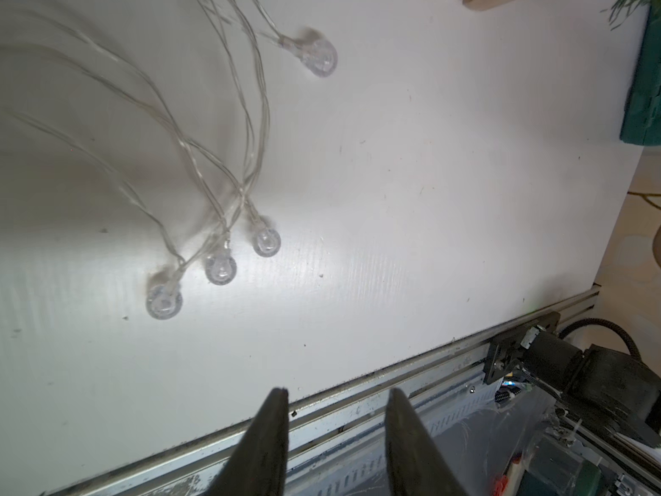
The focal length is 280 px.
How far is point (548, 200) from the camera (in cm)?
35.9
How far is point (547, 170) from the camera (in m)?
0.334
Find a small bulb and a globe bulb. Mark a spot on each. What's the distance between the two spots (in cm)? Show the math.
Small bulb: at (165, 304), depth ≈ 15.4 cm
Globe bulb: at (218, 267), depth ≈ 16.4 cm
Gap across the image ≈ 3.1 cm
Depth gap = 16.4 − 15.4 = 1.0 cm
Total distance = √(gap across the image² + depth gap²) = √(3.1² + 1.0²) = 3.3 cm
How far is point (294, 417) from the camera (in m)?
0.224
